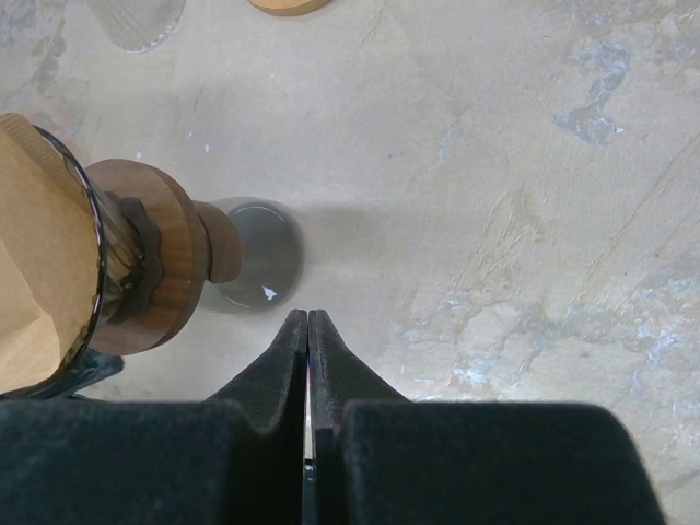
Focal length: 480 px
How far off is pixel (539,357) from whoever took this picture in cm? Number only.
30
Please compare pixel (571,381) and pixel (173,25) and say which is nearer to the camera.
pixel (571,381)
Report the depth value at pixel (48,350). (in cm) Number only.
15
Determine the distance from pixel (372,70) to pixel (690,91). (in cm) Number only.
19
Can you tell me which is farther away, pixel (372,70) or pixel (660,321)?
pixel (372,70)
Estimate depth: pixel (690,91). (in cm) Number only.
28
